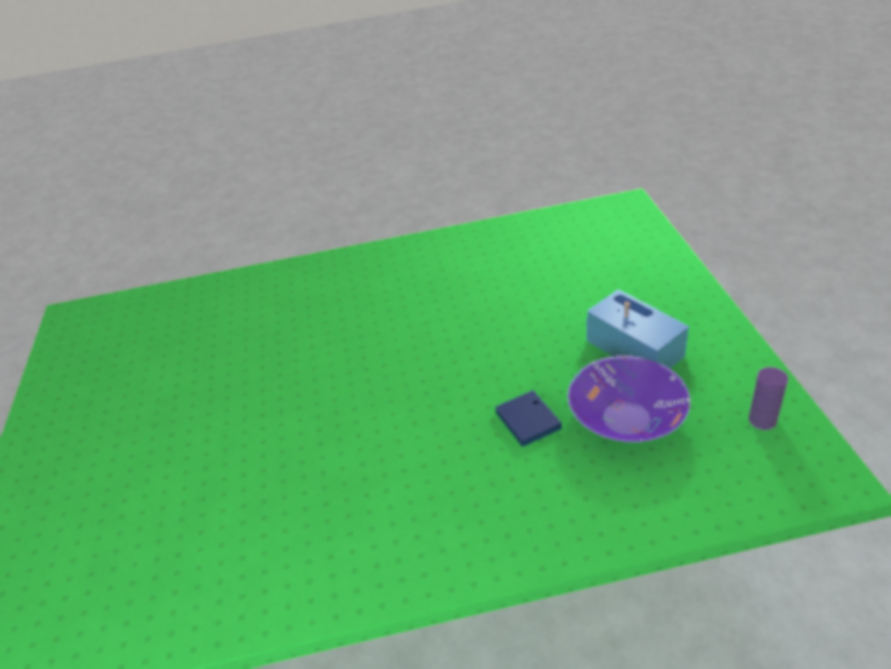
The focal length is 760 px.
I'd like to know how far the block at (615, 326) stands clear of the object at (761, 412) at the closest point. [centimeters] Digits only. 13.7
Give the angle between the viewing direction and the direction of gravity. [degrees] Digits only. 50
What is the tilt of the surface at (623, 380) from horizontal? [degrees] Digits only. 40
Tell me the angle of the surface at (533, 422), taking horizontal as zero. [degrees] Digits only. 1
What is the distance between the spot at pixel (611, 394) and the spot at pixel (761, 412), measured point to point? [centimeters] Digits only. 20.4
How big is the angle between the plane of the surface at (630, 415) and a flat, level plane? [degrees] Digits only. 0
